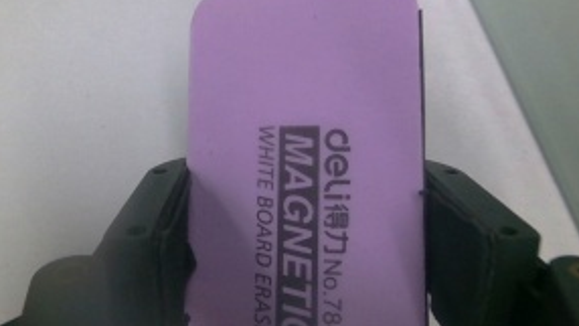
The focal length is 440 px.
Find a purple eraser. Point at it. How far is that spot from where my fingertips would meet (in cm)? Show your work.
Where the fingertips would meet: pixel (295, 189), depth ~ 11.2 cm
Purple eraser: pixel (306, 290), depth ~ 7.7 cm
Ahead = object depth - fingertip depth = 7.7 - 11.2 = -3.5 cm
Right of the fingertips ~ -0.1 cm
Down from the fingertips ~ 1.6 cm
Total distance = sqrt(ahead**2 + right**2 + down**2) = sqrt((-3.5)**2 + (-0.1)**2 + 1.6**2) = 3.8 cm
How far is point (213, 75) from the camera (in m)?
0.086
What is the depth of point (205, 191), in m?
0.083
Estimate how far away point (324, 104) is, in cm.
8.1
